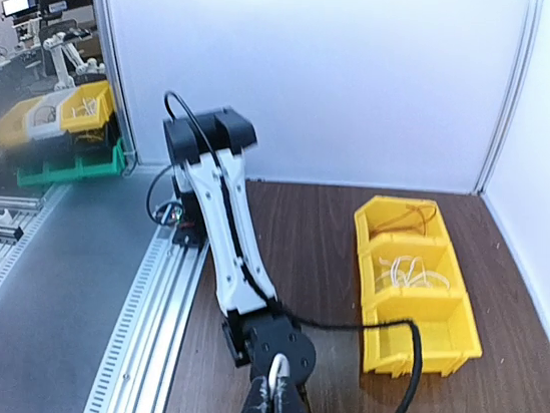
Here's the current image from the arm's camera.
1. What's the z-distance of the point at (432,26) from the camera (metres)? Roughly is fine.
approx. 0.64m
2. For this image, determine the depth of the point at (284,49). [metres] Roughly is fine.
approx. 0.71m
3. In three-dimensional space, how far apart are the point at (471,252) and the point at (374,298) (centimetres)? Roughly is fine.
approx. 32cm
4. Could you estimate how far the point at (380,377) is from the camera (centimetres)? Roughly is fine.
approx. 48cm
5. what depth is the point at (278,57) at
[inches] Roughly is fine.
approx. 29in
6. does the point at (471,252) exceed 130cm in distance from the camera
no
